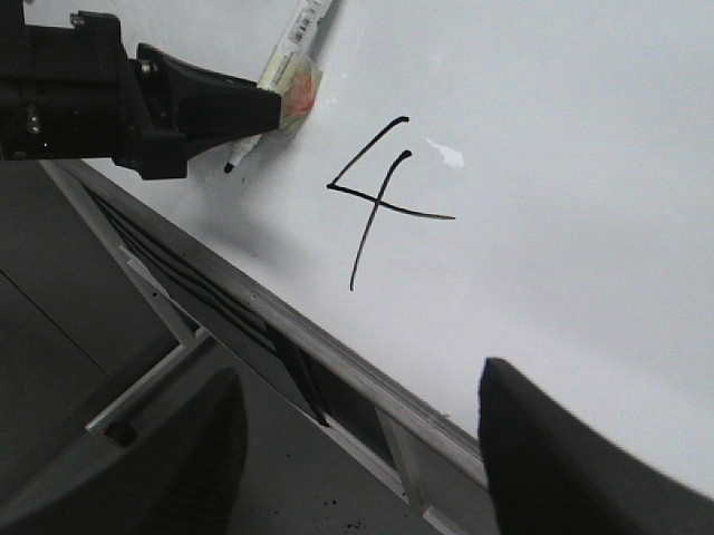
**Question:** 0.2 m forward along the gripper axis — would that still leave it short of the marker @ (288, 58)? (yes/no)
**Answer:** Yes

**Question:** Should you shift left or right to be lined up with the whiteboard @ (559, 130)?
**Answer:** right

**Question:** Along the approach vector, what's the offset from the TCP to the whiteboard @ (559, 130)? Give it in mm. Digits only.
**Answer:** 148

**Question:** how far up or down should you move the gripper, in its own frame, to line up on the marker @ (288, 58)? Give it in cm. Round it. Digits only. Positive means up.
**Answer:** 7

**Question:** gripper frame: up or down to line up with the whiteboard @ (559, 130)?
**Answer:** up

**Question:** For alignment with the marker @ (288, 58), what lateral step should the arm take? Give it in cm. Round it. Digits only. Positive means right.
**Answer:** -4

